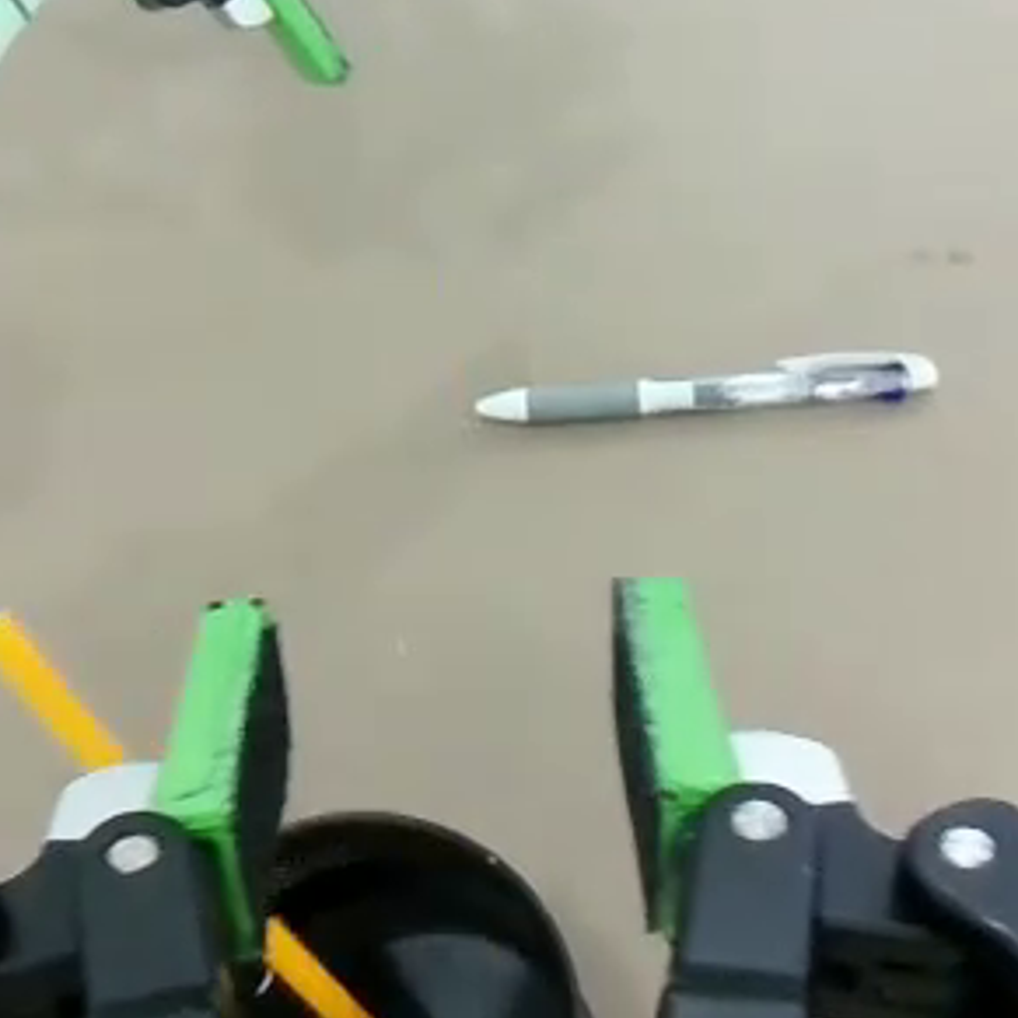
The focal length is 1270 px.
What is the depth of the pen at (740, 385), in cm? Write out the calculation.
True size ≈ 14.1 cm
Opposite edges: (476, 403), (937, 372)
Size in the image = √((937 - 476)² + (403 - 372)²) = 462 px
Depth = focal length × true size / size in the image = 1270 × 14.1 / 462 = 38.8 cm
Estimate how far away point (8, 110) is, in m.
0.53
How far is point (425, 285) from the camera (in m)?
0.43
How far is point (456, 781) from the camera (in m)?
0.32
